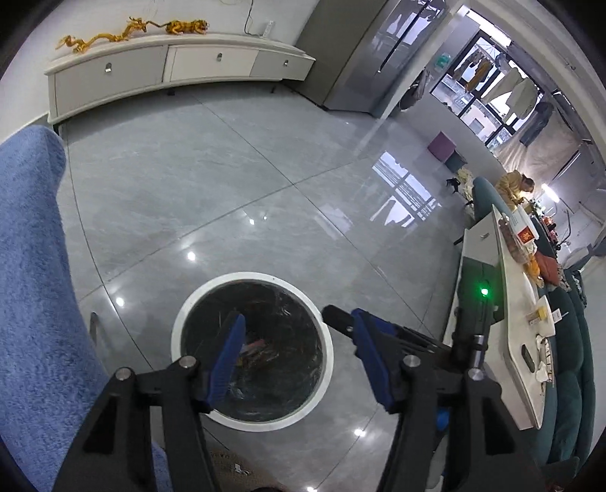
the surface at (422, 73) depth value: 79 inches.
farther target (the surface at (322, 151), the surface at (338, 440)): The surface at (322, 151).
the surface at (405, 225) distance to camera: 47 inches.
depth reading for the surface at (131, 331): 17 inches.
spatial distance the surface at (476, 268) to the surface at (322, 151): 49 inches.
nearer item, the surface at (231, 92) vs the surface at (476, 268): The surface at (476, 268).
